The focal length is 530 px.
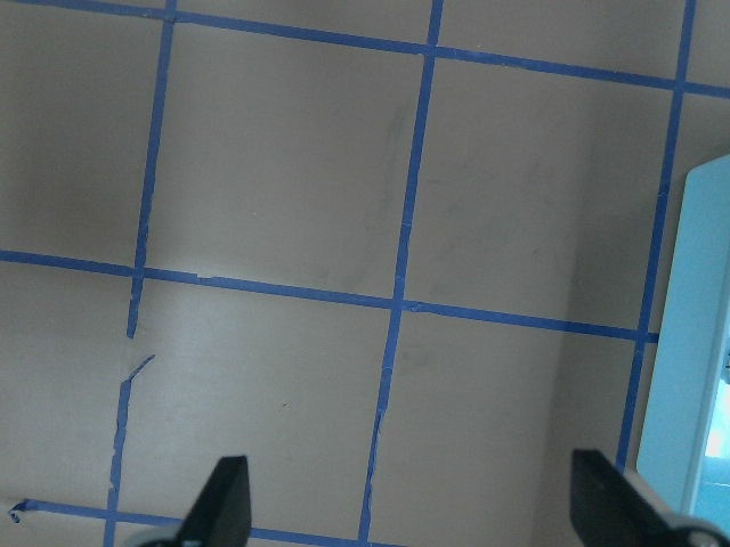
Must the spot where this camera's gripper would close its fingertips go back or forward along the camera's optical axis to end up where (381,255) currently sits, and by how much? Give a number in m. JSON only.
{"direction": "forward", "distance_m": 0.342}

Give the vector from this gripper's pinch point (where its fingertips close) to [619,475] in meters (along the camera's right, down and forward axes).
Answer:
(0.050, -0.010, -0.032)

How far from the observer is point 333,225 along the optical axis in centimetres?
49.9

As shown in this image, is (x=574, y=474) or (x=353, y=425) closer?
(x=574, y=474)

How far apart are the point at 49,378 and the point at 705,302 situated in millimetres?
598

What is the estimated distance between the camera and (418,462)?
20.25 inches

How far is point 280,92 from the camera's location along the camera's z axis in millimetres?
492

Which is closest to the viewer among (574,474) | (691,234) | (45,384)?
(574,474)

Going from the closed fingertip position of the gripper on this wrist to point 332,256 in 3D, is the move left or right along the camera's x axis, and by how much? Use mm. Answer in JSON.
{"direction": "left", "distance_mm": 48}

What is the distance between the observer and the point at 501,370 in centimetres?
51.0

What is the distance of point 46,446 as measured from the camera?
51.0 cm

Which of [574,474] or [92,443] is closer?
[574,474]

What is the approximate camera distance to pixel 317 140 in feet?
1.623

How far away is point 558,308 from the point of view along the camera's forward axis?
506 mm

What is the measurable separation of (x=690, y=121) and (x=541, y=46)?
0.522ft

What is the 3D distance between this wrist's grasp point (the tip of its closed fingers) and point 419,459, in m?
0.378

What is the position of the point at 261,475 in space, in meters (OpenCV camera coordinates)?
(-0.107, 0.201, 0.514)

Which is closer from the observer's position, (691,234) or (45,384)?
(691,234)

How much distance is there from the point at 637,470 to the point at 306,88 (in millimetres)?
488

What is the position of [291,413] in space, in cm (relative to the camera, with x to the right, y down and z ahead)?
(-7.8, 13.9, 51.0)

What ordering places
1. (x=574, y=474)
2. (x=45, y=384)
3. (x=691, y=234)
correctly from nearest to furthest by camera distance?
(x=574, y=474) → (x=691, y=234) → (x=45, y=384)

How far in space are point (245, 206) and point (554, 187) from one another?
29.3 centimetres

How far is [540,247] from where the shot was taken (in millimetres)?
503

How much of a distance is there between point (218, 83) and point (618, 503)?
1.570ft

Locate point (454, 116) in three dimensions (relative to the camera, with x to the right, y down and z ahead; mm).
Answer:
(77, -144, 495)

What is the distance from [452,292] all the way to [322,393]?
15.9 centimetres

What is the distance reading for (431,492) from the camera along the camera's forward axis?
20.33 inches
